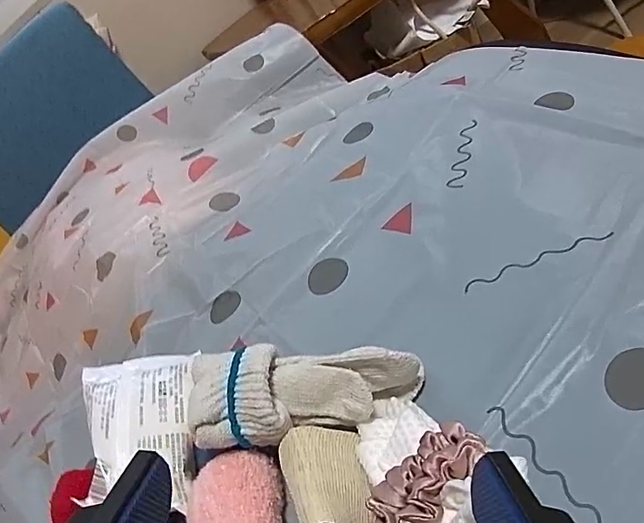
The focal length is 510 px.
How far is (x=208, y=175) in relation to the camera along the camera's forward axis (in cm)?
53.8

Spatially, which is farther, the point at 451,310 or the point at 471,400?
the point at 451,310

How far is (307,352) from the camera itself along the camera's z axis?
316 millimetres

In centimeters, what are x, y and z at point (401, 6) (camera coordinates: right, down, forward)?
(14.2, -46.6, 82.7)

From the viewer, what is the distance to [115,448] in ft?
0.875

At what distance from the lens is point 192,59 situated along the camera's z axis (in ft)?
3.906

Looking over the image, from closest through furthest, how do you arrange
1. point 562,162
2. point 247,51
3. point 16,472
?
point 562,162, point 16,472, point 247,51

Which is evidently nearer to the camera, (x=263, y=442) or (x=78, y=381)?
(x=263, y=442)

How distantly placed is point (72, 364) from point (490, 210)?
0.443m

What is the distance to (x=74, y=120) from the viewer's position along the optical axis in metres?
0.848

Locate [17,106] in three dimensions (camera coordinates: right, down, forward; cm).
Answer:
(-57.4, -31.1, 81.1)

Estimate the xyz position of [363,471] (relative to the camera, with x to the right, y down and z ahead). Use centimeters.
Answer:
(1.9, 9.4, 21.3)

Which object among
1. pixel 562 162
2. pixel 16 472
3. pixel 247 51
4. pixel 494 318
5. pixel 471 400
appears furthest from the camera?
pixel 247 51

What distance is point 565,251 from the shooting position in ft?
0.837

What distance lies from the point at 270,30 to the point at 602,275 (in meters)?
0.634

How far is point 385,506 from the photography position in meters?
0.179

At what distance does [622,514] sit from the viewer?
15.5cm

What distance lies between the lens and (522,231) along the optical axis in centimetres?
28.2

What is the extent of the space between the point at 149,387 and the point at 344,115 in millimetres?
337

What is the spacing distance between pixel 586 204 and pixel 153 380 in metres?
0.286

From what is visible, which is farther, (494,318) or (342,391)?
(494,318)

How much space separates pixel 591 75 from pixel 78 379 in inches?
21.51

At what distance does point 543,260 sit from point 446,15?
0.766 meters
